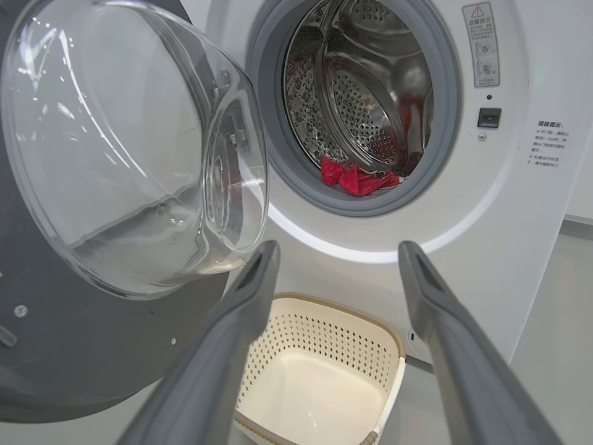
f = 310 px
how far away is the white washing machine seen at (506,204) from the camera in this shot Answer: The depth of the white washing machine seen at (506,204) is 311 millimetres.
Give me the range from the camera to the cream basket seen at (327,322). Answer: The camera sees the cream basket seen at (327,322) at a depth of 533 millimetres.
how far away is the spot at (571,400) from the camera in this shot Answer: From the viewpoint of this photo, the spot at (571,400) is 442 millimetres away.
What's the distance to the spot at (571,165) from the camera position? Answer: The camera sees the spot at (571,165) at a depth of 259 millimetres.
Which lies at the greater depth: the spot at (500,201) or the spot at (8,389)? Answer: Of the spot at (500,201) and the spot at (8,389), the camera is farther from the spot at (500,201).
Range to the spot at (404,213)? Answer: The spot at (404,213) has a depth from the camera of 412 millimetres.
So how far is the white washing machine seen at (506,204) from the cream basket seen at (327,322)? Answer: The segment joining the white washing machine seen at (506,204) and the cream basket seen at (327,322) has a length of 344 millimetres.
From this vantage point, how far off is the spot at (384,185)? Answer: From the viewpoint of this photo, the spot at (384,185) is 512 millimetres away.
